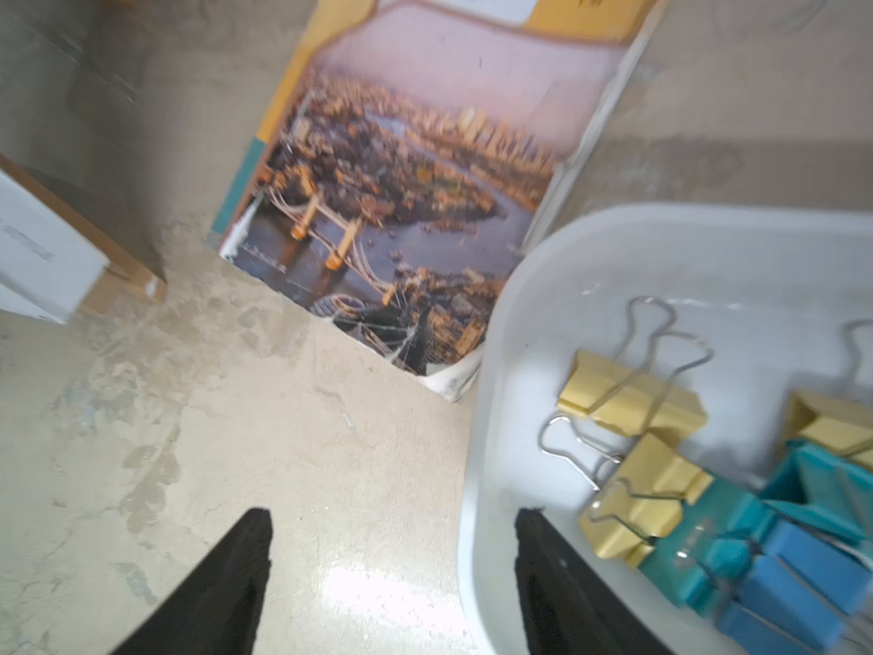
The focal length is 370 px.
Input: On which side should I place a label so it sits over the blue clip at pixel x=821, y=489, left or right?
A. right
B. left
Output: A
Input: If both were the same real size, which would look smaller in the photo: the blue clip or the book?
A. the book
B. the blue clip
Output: A
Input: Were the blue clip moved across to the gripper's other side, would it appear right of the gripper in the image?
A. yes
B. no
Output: B
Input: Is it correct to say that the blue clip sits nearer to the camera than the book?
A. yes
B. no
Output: A
